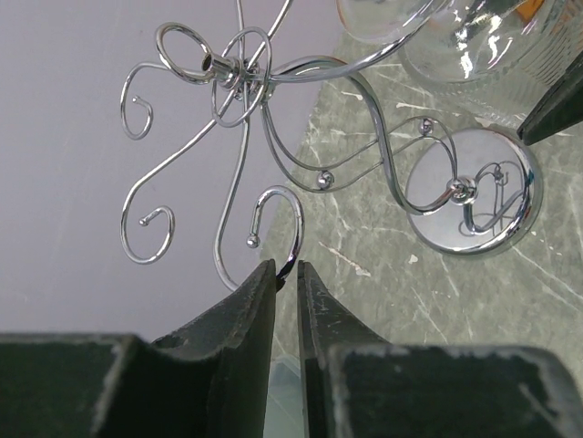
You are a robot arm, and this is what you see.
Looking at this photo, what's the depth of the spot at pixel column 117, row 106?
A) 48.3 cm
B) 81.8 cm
A) 48.3 cm
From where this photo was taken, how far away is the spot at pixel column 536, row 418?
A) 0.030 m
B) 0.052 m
A) 0.030 m
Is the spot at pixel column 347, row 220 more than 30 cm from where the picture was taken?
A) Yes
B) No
A) Yes
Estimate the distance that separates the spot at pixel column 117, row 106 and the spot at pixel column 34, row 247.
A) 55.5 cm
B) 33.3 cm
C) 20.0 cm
C) 20.0 cm
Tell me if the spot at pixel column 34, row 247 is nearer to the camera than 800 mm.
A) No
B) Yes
B) Yes
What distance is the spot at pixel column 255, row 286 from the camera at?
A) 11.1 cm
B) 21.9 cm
A) 11.1 cm
